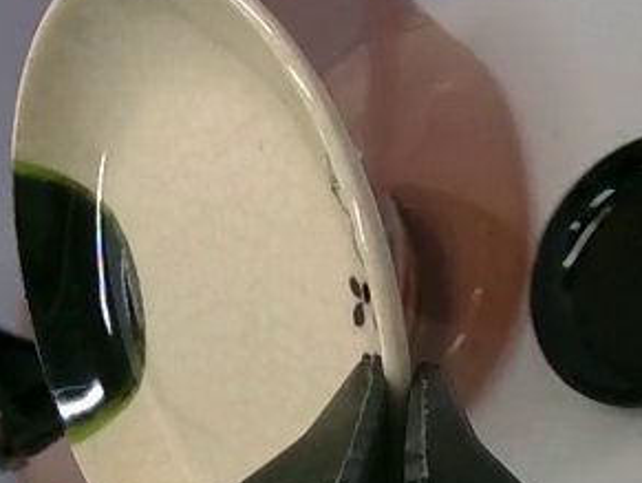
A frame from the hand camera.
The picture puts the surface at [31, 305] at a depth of 24.9 centimeters.
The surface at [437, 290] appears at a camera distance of 57.1 centimeters.
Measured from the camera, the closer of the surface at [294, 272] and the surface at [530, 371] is the surface at [294, 272].
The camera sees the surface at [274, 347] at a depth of 19.3 centimeters.
